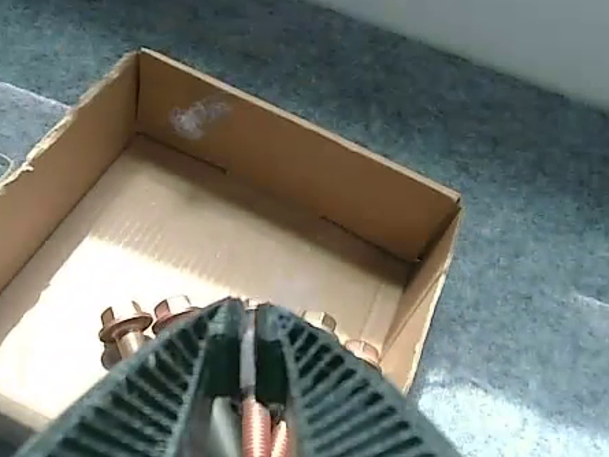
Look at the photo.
In terms of distance to the camera, between the point at <37, 62> and the point at <101, 305> the larger belongs to the point at <37, 62>.
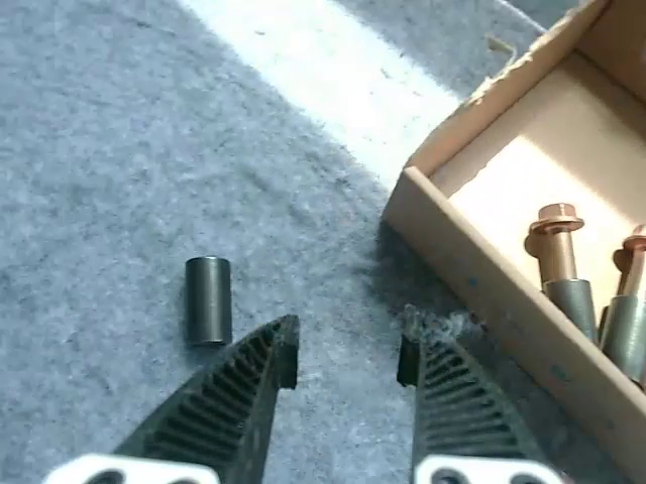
In terms of distance to the camera, between the sleeve @ <208, 299> and the point at <45, 19> the larger belongs to the point at <45, 19>.
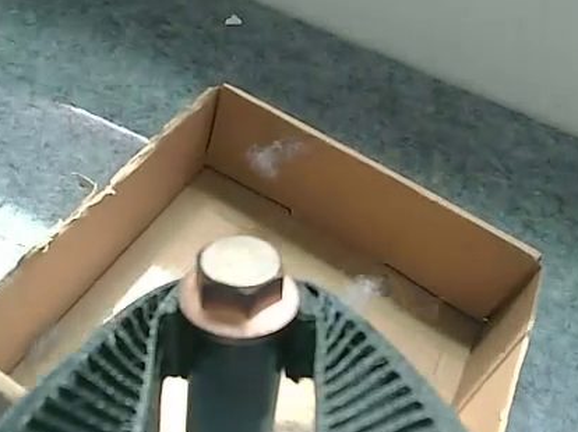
In terms of distance to the camera, between the point at <493, 41> and the open cardboard box @ <372, 205> the larger belongs to the point at <493, 41>.
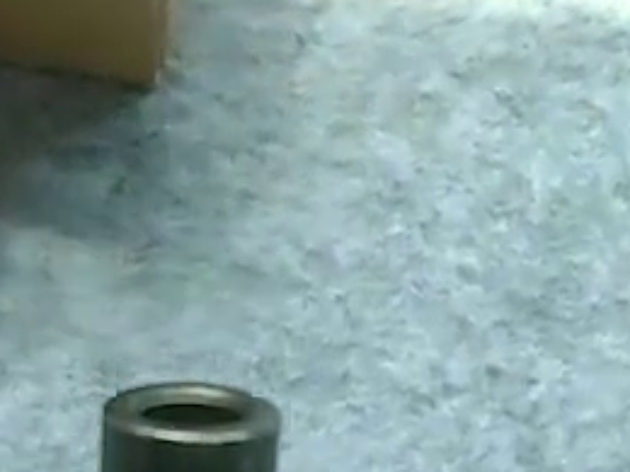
In terms of distance to the camera, between the point at <163, 439> and the point at <81, 436> the larger belongs to the point at <81, 436>.
